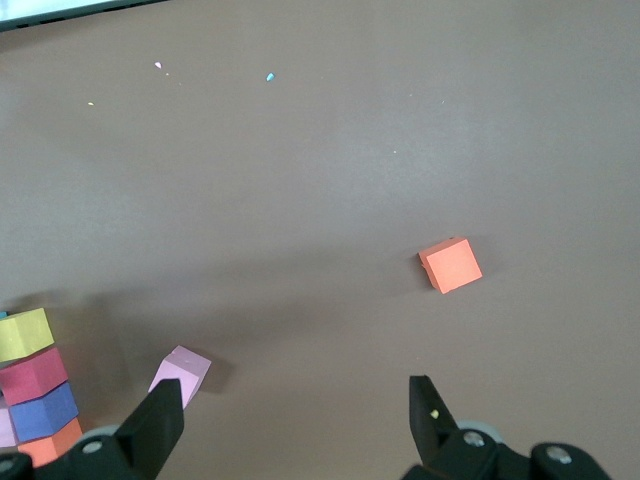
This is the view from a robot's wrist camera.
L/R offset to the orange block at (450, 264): 19.4 centimetres to the right.
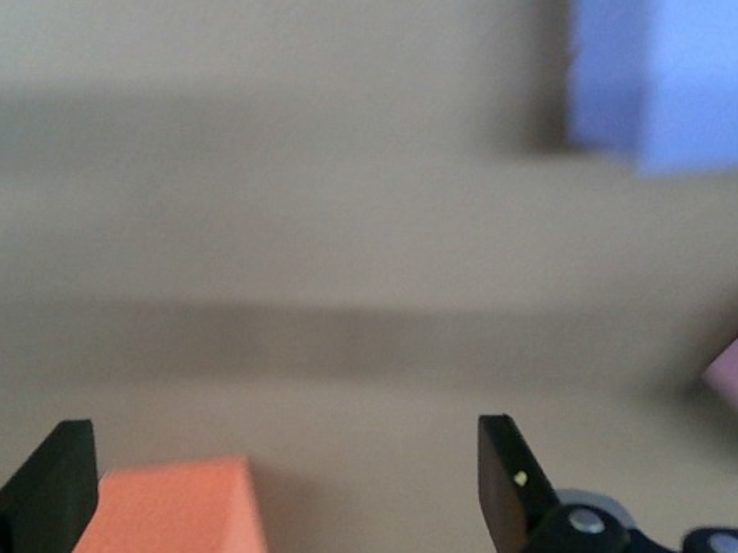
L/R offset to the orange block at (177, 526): 4.3 centimetres to the left.
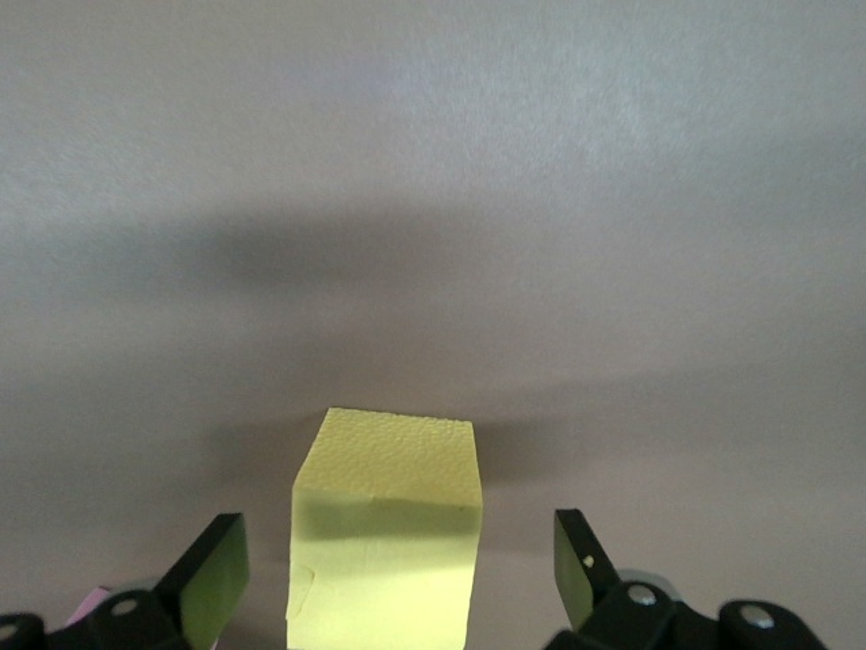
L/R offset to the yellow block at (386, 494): 0.5 centimetres to the left.
